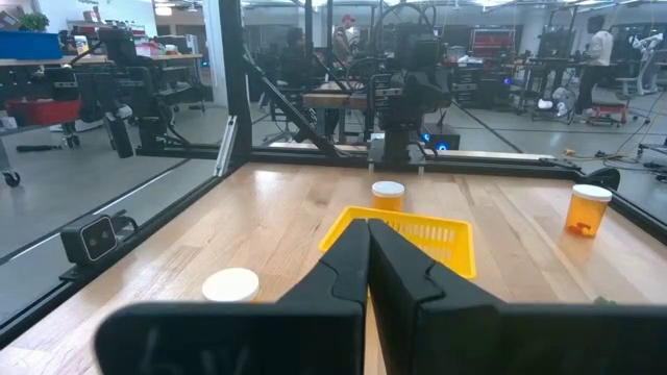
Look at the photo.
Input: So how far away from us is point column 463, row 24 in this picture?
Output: About 3969 millimeters.
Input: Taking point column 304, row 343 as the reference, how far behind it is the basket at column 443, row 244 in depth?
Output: About 365 millimeters.
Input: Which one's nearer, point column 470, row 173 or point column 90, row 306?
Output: Point column 90, row 306.
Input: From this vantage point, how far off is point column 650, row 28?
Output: About 3703 millimeters.
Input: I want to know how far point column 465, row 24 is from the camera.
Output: About 3958 millimeters.
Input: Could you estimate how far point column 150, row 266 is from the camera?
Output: About 414 millimeters.
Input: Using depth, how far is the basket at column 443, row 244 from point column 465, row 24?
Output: About 4312 millimeters.
